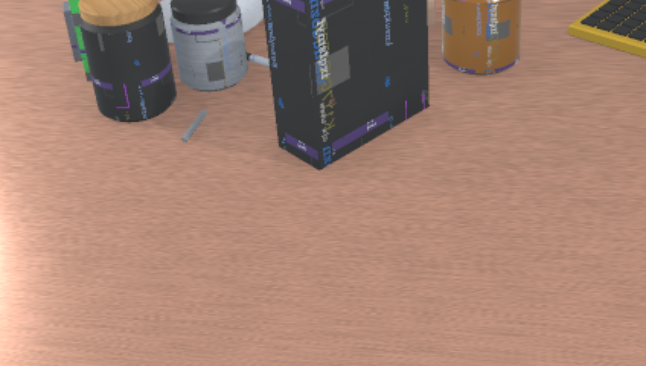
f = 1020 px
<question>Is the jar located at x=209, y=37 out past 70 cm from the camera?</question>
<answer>yes</answer>
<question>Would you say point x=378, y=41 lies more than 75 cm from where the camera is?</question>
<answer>yes</answer>
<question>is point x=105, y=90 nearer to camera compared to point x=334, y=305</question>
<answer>no</answer>
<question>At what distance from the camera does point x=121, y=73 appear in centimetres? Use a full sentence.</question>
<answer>Point x=121, y=73 has a depth from the camera of 103.3 cm.</answer>
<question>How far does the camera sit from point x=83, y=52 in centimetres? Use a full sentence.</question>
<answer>The picture puts point x=83, y=52 at a depth of 113.0 cm.</answer>
